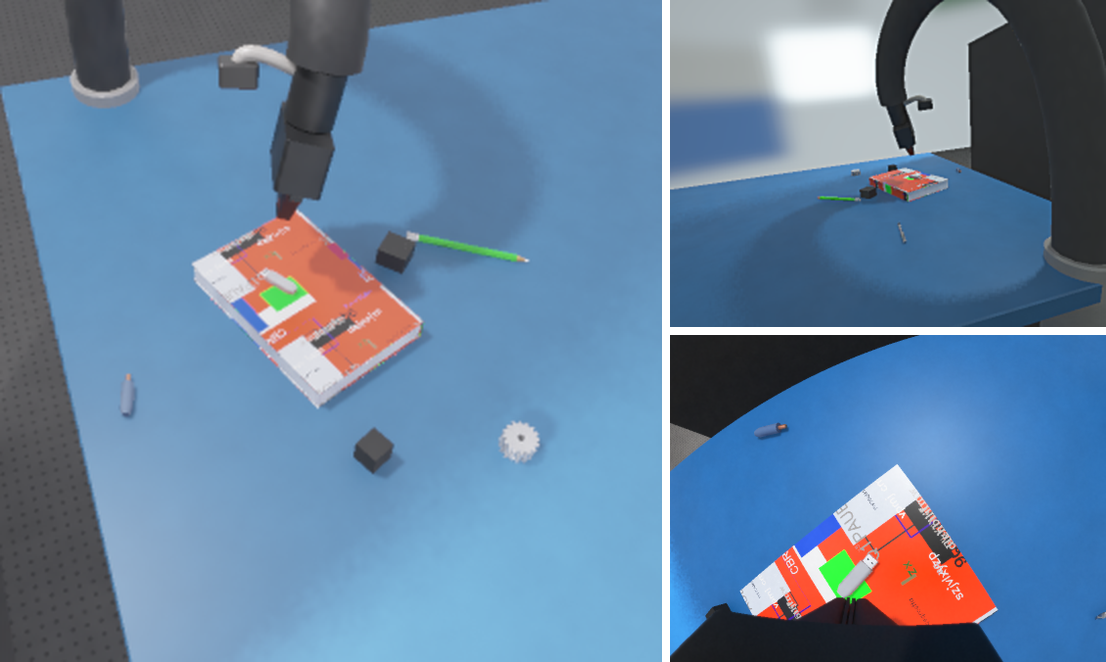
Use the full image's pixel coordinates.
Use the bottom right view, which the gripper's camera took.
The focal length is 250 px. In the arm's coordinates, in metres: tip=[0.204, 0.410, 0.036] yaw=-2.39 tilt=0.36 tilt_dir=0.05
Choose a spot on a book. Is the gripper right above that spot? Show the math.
Book: pixel (902, 573)
Where the gripper would land: (885, 581)
Error right in the image ≈ 0.013 m
Error up in the image ≈ 0.008 m
Image right, in the arm's axes = (cos(yaw), sin(yaw)) = (cos(-2.39), sin(-2.39)) = (-0.731, -0.683)
Image up, in the arm's axes = (-sin(yaw), cos(yaw)) = (0.683, -0.731)
Move = error right * image right + error up * image up = 0.013 * (-0.731, -0.683) + 0.008 * (0.683, -0.731) = (-0.004, -0.015) m
Target = tip + move = (0.204, 0.410) + (-0.004, -0.015) = (0.200, 0.395) m
Distance to move = sqrt((-0.004)^2 + (-0.015)^2) = 0.016 m
Lined up (within 0.02 m)? 0.016 < 0.02, so yes
